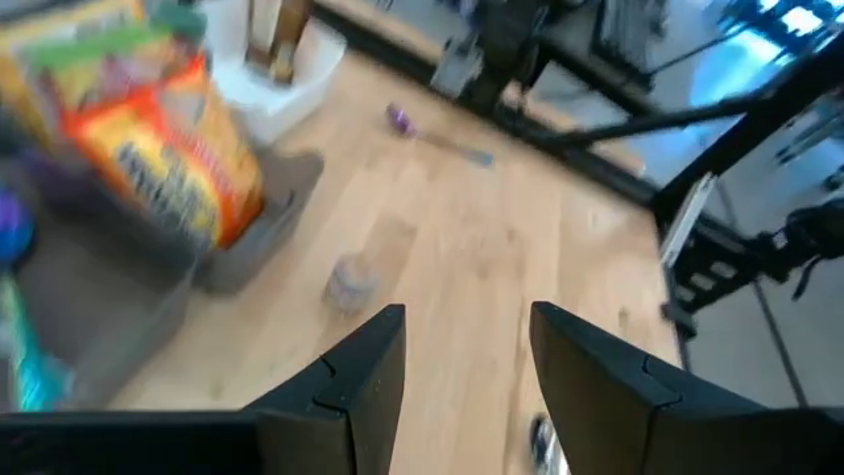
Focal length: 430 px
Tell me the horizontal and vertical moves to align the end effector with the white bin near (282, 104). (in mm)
Needs 158 millimeters to the left and 39 millimeters up to point at the white bin.
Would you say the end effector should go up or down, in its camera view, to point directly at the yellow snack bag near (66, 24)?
Move up in the image.
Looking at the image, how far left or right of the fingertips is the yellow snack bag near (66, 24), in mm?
Close to 252 millimeters to the left.
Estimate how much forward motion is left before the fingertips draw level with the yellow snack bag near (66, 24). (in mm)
Something like 220 millimeters.
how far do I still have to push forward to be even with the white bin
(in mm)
360 millimeters along the approach axis.
